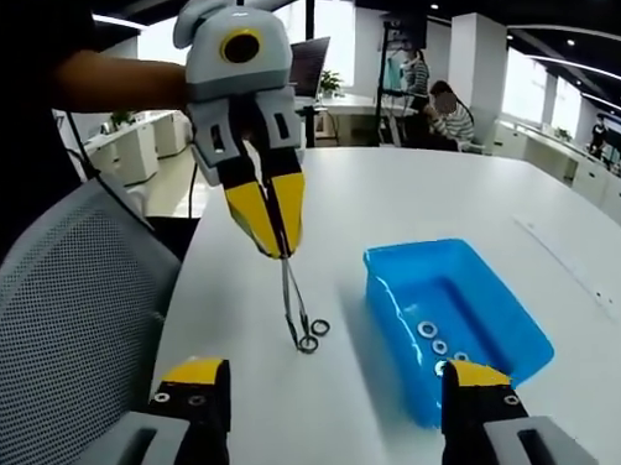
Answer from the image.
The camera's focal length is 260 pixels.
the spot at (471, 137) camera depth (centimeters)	184
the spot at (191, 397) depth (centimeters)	6
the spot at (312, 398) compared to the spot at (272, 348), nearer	spot at (312, 398)
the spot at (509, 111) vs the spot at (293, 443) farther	spot at (509, 111)
